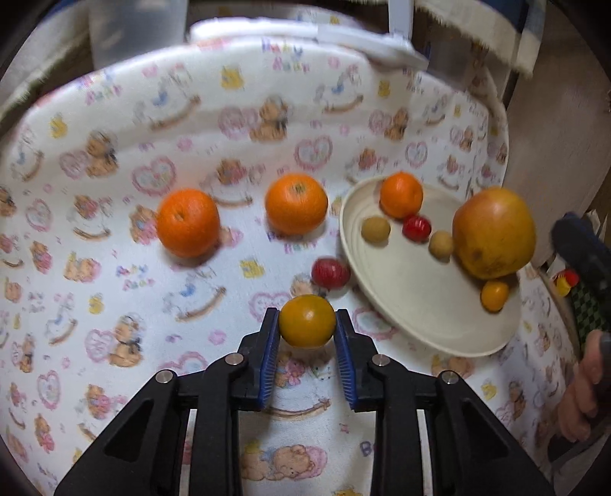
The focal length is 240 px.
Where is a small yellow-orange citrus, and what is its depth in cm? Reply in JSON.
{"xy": [306, 321], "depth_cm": 10.3}
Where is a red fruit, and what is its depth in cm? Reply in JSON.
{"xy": [330, 273], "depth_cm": 15.0}
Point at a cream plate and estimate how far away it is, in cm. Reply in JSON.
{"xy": [412, 317], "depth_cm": 15.3}
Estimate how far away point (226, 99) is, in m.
0.128
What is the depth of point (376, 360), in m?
0.076
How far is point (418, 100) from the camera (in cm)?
18.2
